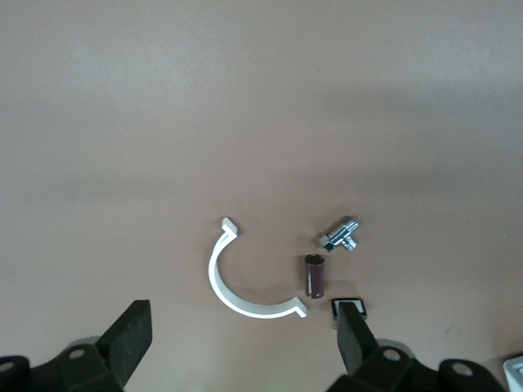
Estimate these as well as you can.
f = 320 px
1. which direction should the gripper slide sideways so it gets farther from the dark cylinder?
left
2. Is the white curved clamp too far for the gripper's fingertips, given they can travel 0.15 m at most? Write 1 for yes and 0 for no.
1
